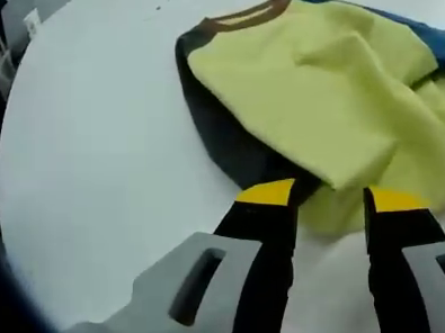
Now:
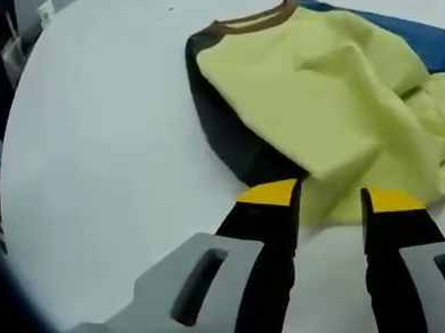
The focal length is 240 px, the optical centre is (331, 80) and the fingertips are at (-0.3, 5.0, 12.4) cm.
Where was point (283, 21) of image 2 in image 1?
[277, 16]
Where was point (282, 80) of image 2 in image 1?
[280, 77]
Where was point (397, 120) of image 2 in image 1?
[412, 114]
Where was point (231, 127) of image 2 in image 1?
[229, 131]
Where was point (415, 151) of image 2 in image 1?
[434, 146]
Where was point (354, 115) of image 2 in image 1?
[362, 111]
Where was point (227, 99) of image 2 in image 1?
[222, 101]
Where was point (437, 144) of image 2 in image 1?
out of view
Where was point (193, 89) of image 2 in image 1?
[185, 92]
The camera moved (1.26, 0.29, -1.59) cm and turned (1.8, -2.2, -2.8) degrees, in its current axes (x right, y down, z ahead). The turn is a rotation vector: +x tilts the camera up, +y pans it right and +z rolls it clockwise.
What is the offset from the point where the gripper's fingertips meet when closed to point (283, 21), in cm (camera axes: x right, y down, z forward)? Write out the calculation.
Match in image 1: (277, 16)
Lens distortion: small
With the camera's turn undone = (277, 16) rotated by (-1.8, 2.2, 2.8) degrees = (290, 22)
Shift in x = 290 - 283 = 7 px, too small to triangulate
Depth by eye ≈ 32.4 cm
Right of the camera ≈ -6.7 cm
Down from the camera ≈ -8.2 cm
From the fingertips = (right, down, depth) - fingertips = (-6.7, -8.2, 32.4) - (-0.3, 5.0, 12.4) = (-6.4, -13.2, 20.0) cm
Between the fingers? no
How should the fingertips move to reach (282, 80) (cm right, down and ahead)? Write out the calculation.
Match in image 1: (280, 77)
Lens distortion: small
With the camera's turn undone = (280, 77) rotated by (-1.8, 2.2, 2.8) degrees = (290, 82)
Shift in x = 290 - 282 = 8 px, too small to triangulate
Depth by eye ≈ 23.7 cm
Right of the camera = (x - centre x) × depth / focal length = (282 - 331) × 23.7 / 240 = -4.8 cm
Down from the camera = (y - centre y) × depth / focal length = (80 - 80) × 23.7 / 240 = 0.0 cm
From the fingertips = (right, down, depth) - fingertips = (-4.8, 0.0, 23.7) - (-0.3, 5.0, 12.4) = (-4.5, -5.0, 11.3) cm
Between the fingers? no
